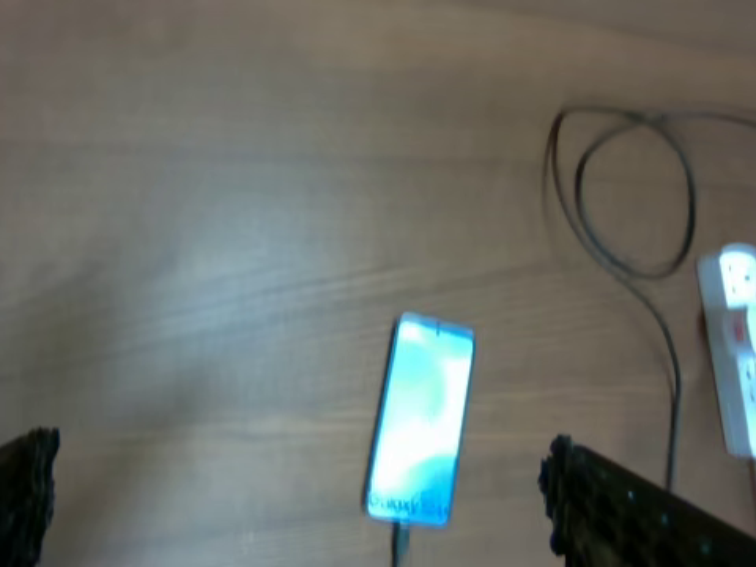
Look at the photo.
The lateral offset of the phone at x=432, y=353 from the gripper fingertips is 10.2cm to the right.
Moving straight along its axis, the tool tip reaches the level of the phone after 28.6cm.
